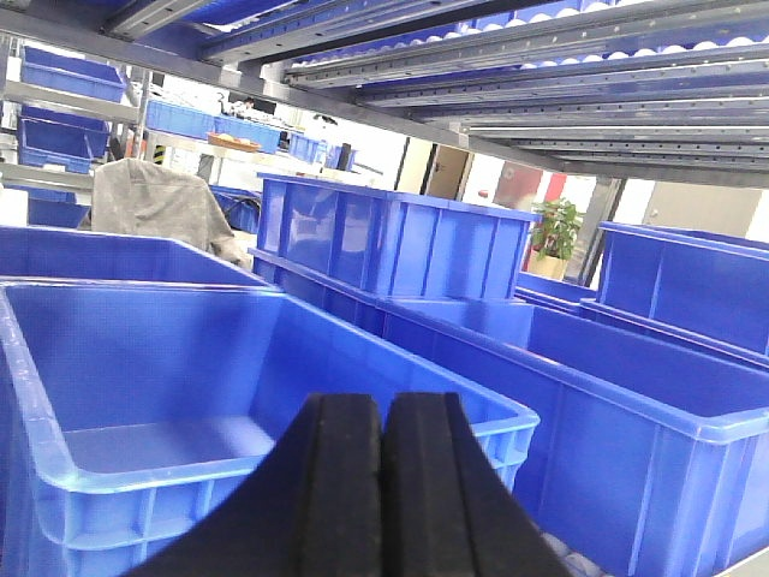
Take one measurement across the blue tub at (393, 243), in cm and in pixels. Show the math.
Actual size ≈ 49.7 cm
Edge pixels: (260, 223), (520, 264)
Size in the image = √((520 - 260)² + (264 - 223)²) = 263 px
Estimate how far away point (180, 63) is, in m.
0.982
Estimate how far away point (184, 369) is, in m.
0.670
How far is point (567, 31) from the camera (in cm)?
64.3
